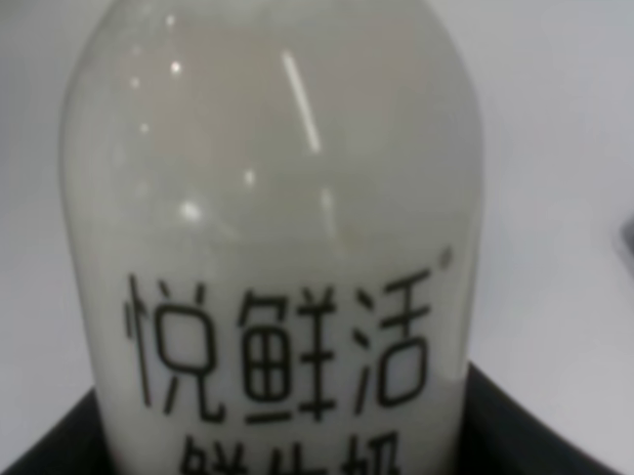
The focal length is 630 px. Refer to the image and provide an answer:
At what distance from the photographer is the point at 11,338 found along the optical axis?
0.341 m

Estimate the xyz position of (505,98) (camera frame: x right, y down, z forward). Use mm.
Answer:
(122, -90, 411)

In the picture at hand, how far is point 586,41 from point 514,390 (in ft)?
0.782

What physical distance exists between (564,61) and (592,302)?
16.4 cm

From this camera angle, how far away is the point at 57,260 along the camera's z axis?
14.00 inches

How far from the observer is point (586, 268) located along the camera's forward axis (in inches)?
14.40

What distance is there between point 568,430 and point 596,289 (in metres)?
0.083

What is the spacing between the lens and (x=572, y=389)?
0.339 metres

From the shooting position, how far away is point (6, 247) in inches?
14.13

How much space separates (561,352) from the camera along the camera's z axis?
0.346m

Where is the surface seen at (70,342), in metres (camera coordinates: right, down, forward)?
(-0.132, 0.056, 0.339)

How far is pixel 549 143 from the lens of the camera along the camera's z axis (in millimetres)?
399

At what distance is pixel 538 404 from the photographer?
13.23 inches

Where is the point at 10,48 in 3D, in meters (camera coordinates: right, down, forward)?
(-0.187, -0.115, 0.390)

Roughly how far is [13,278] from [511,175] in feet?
0.975

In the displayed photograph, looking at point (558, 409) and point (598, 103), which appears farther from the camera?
point (598, 103)

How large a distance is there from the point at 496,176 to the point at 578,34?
0.395ft

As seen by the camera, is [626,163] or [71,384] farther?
[626,163]

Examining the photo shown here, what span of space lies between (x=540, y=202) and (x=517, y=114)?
0.207ft

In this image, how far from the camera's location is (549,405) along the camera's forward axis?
33.5 cm
